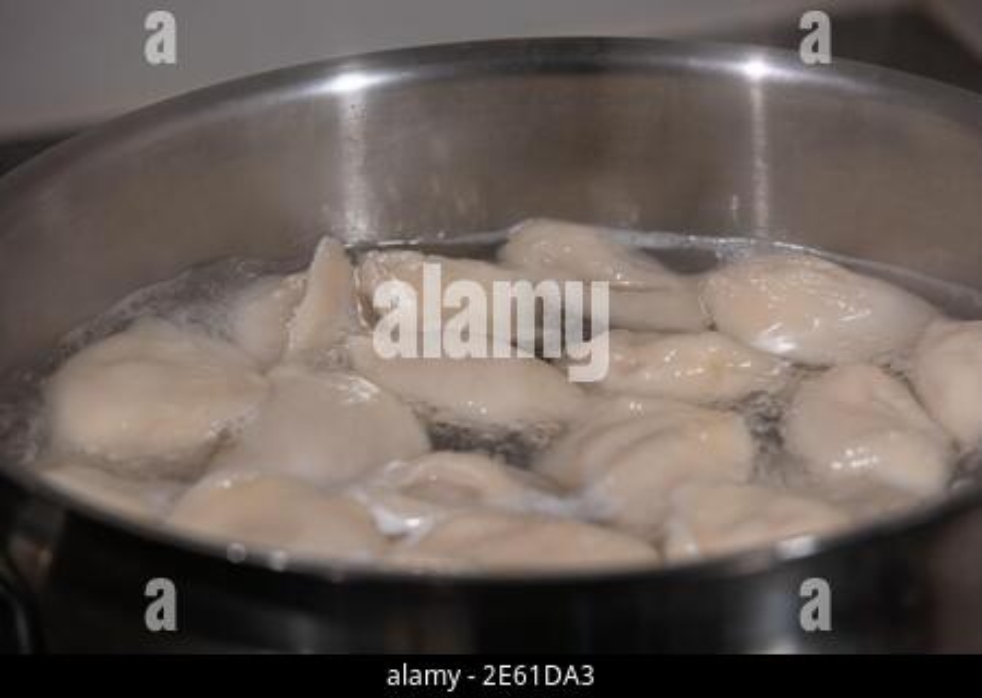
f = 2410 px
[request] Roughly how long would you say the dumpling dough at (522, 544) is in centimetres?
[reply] 6 centimeters
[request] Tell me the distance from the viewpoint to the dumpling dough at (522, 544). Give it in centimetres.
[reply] 55 centimeters
